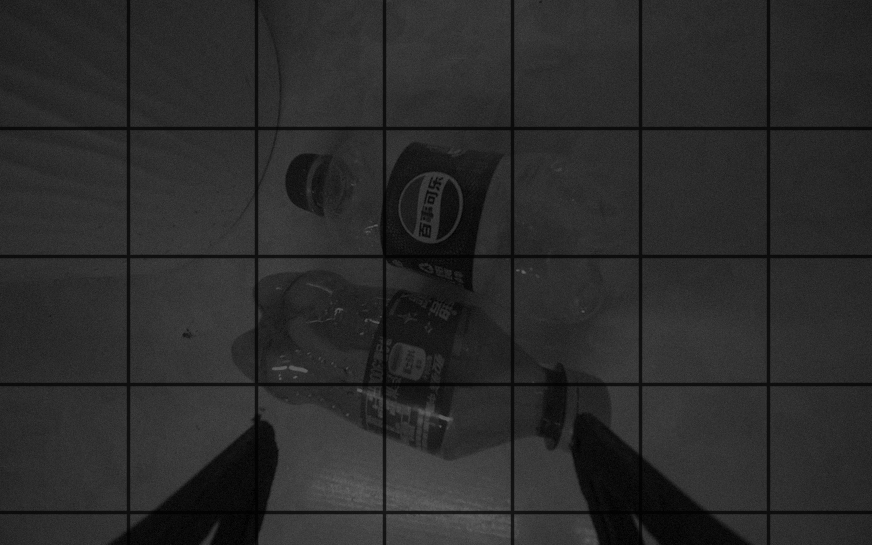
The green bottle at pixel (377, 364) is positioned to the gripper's left.
